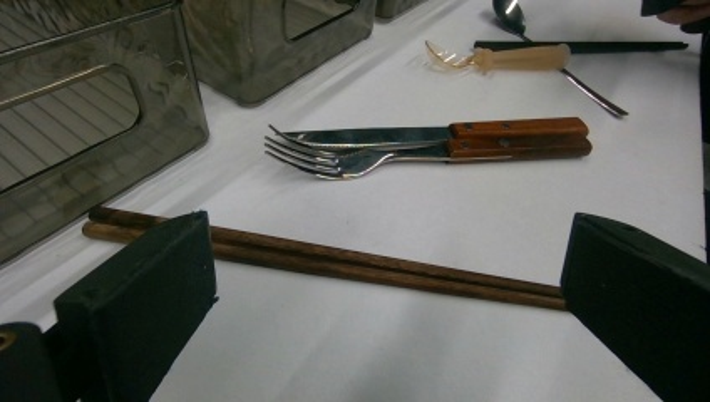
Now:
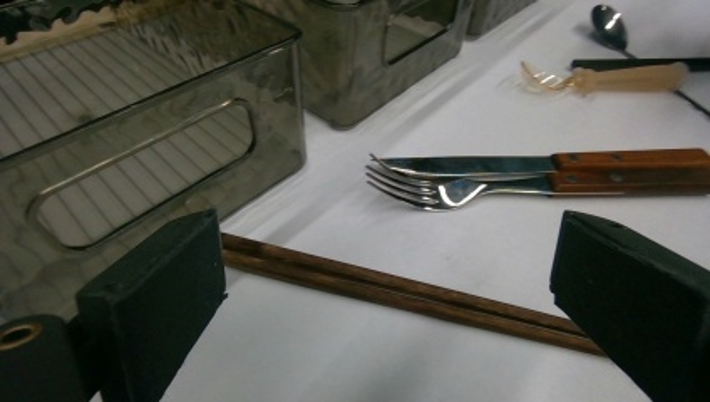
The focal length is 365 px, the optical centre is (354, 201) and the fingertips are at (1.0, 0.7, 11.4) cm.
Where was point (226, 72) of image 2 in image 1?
[95, 34]
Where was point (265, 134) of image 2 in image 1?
[158, 107]
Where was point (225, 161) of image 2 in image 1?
[111, 133]
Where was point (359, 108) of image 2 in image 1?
[265, 84]
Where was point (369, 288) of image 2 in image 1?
[266, 254]
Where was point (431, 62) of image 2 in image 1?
[340, 42]
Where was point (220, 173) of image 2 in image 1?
[104, 145]
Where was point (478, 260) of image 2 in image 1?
[376, 222]
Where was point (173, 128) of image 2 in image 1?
[37, 90]
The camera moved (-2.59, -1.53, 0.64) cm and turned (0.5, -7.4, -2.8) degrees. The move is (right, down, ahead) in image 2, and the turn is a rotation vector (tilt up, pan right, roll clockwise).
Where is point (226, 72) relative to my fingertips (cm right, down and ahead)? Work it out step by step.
Match in image 1: (95, 34)
Lens distortion: small
With the camera's turn undone = (95, 34) rotated by (-0.5, 7.4, 2.8) degrees = (169, 40)
Parallax in x = 169 - 226 = -57 px
Pixels from centre = 169 - 354 = -185 px
Depth = (focal length * move right - pixels from centre * move ahead) / parallax = (365 * (-2.59) - (-185) * 0.64) / (-57) = (-945.35 - (-118.4)) / (-57) = -826.95 / (-57) = 14.5 cm
Right of the camera = (x - centre x) * depth / focal length = (226 - 354) * 14.5 / 365 = -5.1 cm
Down from the camera = (y - centre y) * depth / focal length = (72 - 201) * 14.5 / 365 = -5.1 cm
Offset = (right, down, depth) - fingertips = (-5.1, -5.1, 14.5) - (1.0, 0.7, 11.4) = (-6.1, -5.8, 3.1) cm
If I closed now, would that point be between the fingertips? no
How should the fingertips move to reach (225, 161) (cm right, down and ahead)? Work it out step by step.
Match in image 1: (111, 133)
Lens distortion: small
With the camera's turn undone = (111, 133) rotated by (-0.5, 7.4, 2.8) degrees = (177, 131)
Parallax in x = 177 - 225 = -48 px
Pixels from centre = 177 - 354 = -177 px
Depth = (focal length * move right - pixels from centre * move ahead) / parallax = (365 * (-2.59) - (-177) * 0.64) / (-48) = (-945.35 - (-113.28)) / (-48) = -832.07 / (-48) = 17.3 cm
Right of the camera = (x - centre x) * depth / focal length = (225 - 354) * 17.3 / 365 = -6.1 cm
Down from the camera = (y - centre y) * depth / focal length = (161 - 201) * 17.3 / 365 = -1.9 cm
Offset = (right, down, depth) - fingertips = (-6.1, -1.9, 17.3) - (1.0, 0.7, 11.4) = (-7.1, -2.6, 5.9) cm
If I closed now, would that point be between the fingertips? no
